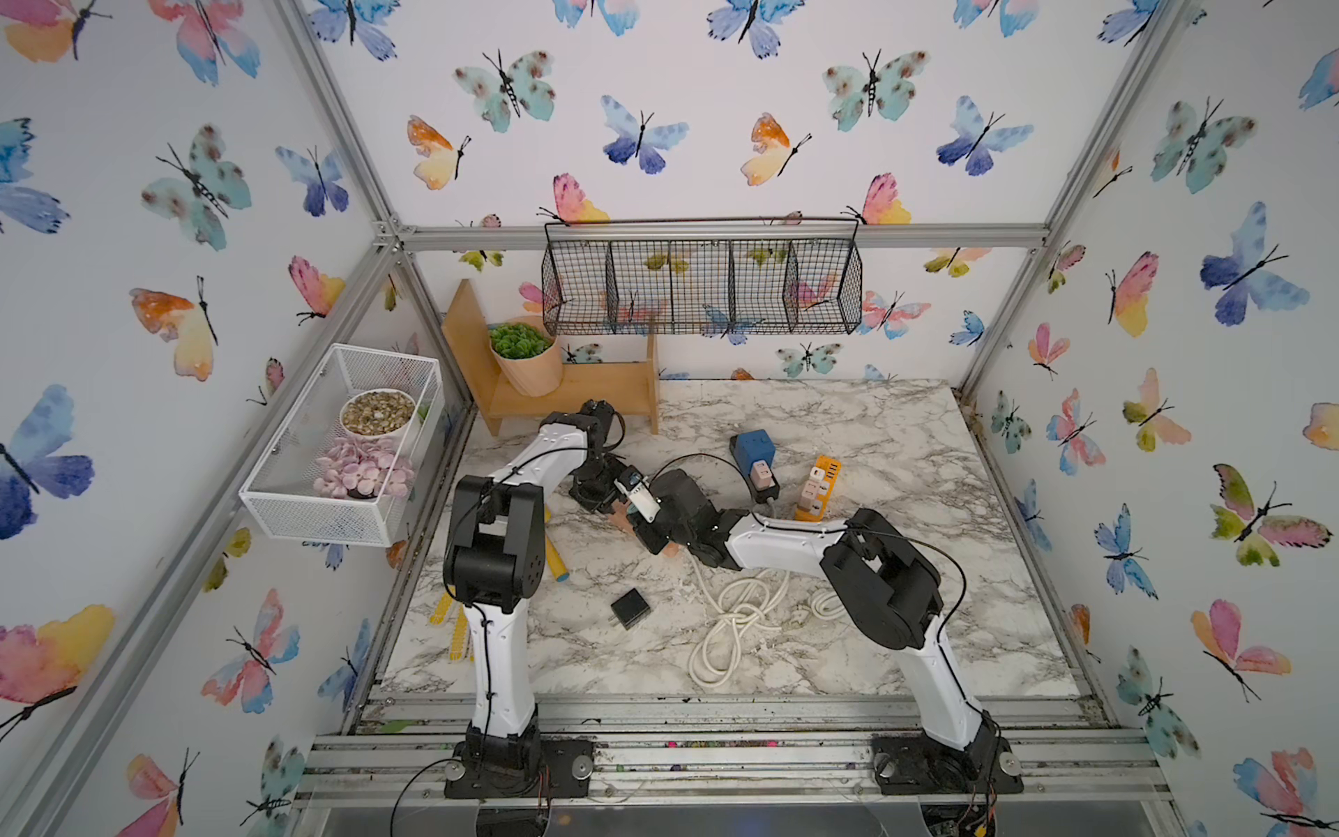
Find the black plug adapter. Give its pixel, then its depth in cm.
(629, 607), 88.6 cm
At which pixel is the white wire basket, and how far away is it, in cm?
(359, 464), 63.2 cm
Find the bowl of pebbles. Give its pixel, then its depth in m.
(380, 413), 0.725 m
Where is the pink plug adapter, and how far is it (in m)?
(761, 477), 0.988 m
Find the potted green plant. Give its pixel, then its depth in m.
(526, 351), 1.031 m
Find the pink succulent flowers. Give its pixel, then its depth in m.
(351, 466), 0.631 m
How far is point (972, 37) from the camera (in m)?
0.744
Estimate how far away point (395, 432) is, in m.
0.688
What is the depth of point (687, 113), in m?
0.826
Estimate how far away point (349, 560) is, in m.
0.858
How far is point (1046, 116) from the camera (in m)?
0.821
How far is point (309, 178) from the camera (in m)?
0.783
